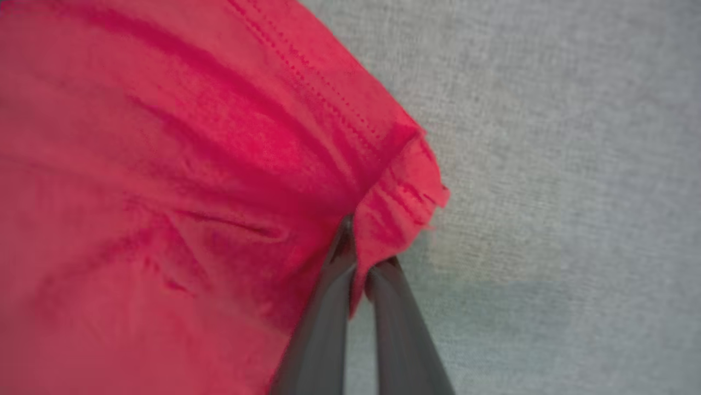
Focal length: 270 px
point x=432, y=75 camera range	8.6 cm
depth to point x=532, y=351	10.5 cm
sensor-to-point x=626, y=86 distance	8.5 cm
